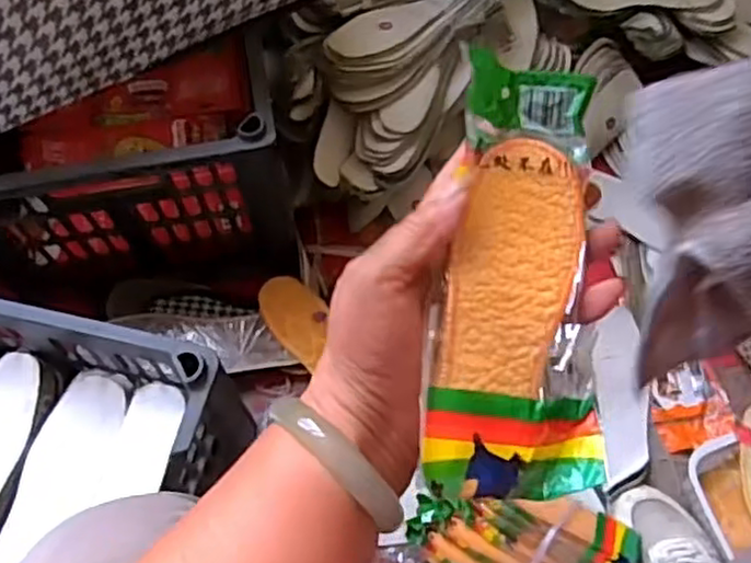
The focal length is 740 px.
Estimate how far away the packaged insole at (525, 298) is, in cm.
32.1
